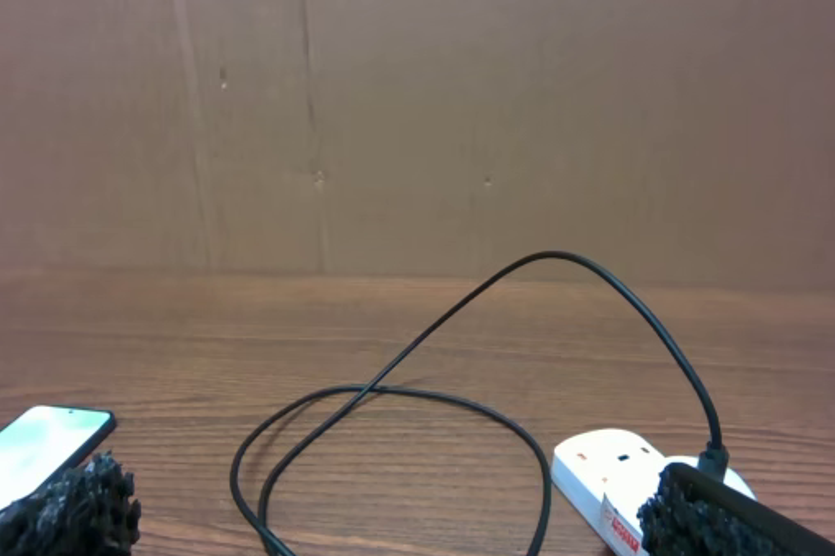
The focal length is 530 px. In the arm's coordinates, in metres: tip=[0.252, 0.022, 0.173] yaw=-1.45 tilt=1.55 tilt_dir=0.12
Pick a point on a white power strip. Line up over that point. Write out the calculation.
White power strip: at (609, 464)
Where the gripper would land: below the image
Offset right in the image ≈ 0.122 m
Offset up in the image ≈ 0.170 m
Image right, in the arm's axes = (cos(yaw), sin(yaw)) = (cos(-1.45), sin(-1.45)) = (0.121, -0.993)
Image up, in the arm's axes = (-sin(yaw), cos(yaw)) = (0.993, 0.121)
Move = offset right × image right + offset up × image up = 0.122 × (0.121, -0.993) + 0.170 × (0.993, 0.121) = (0.184, -0.101) m
Goal = tip + move = (0.252, 0.022) + (0.184, -0.101) = (0.436, -0.079) m
Distance to move = √(0.184² + (-0.101)²) = 0.210 m
Lined up before moving (within 0.02 m)? 0.210 ≥ 0.02, so no
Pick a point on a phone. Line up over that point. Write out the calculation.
Phone: at (54, 435)
Where the gripper would land: below the image
Offset right in the image ≈ -0.251 m
Offset up in the image ≈ 0.224 m
Image right, in the arm's axes = (cos(yaw), sin(yaw)) = (cos(-1.45), sin(-1.45)) = (0.121, -0.993)
Image up, in the arm's axes = (-sin(yaw), cos(yaw)) = (0.993, 0.121)
Move = offset right × image right + offset up × image up = -0.251 × (0.121, -0.993) + 0.224 × (0.993, 0.121) = (0.192, 0.276) m
Goal = tip + move = (0.252, 0.022) + (0.192, 0.276) = (0.444, 0.298) m
Distance to move = √(0.192² + 0.276²) = 0.336 m
Lined up before moving (within 0.02 m)? 0.336 ≥ 0.02, so no
